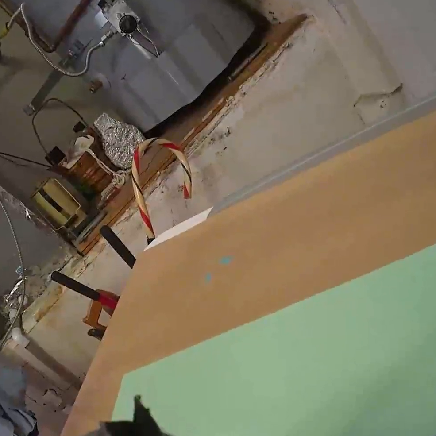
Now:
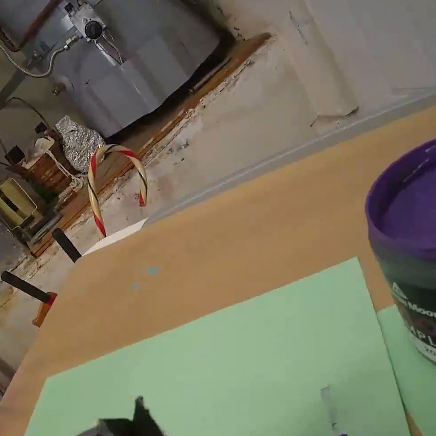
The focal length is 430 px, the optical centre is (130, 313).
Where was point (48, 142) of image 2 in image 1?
[88, 140]
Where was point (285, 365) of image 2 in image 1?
[396, 350]
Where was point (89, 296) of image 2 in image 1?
[158, 290]
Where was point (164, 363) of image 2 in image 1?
[255, 353]
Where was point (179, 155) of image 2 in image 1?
[221, 144]
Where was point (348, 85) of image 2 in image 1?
[390, 63]
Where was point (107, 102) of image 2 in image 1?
[144, 96]
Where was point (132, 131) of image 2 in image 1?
[171, 123]
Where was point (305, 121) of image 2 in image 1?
[348, 101]
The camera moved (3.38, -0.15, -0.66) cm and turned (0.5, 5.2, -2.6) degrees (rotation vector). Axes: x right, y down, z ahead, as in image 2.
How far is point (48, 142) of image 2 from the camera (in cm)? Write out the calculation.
In image 1: (88, 140)
Lens distortion: small
With the camera's turn undone = (88, 140) rotated by (-0.5, -5.2, 2.6) degrees = (56, 140)
Parallax in x = 56 - 48 = 8 px, too small to triangulate
Depth ≈ 157.6 cm
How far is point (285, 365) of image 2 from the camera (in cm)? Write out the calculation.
In image 1: (396, 350)
Lens distortion: too large to triangulate
Depth ≈ 23.6 cm
